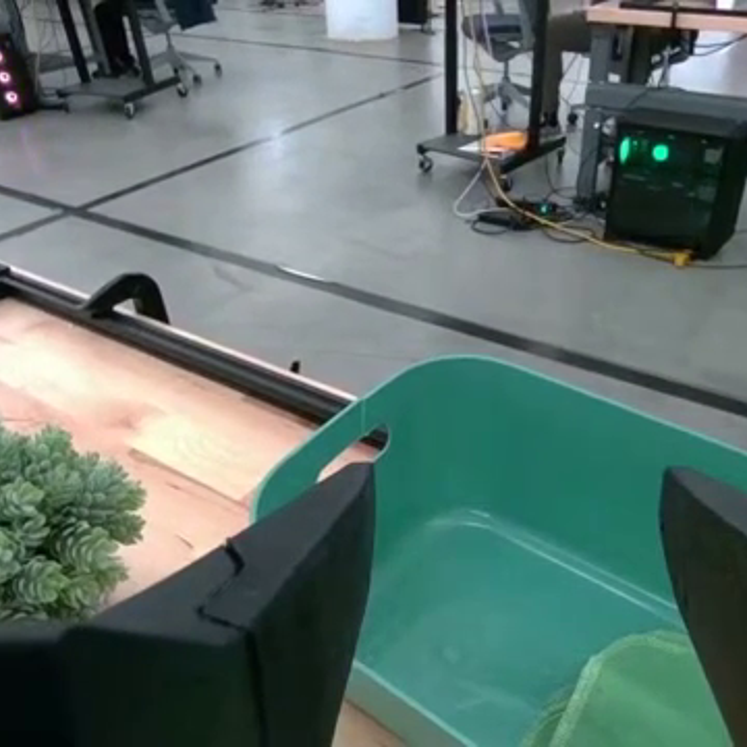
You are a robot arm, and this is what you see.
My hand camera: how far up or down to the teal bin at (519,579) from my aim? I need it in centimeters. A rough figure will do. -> down 21
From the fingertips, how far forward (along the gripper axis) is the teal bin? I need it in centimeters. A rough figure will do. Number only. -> 26
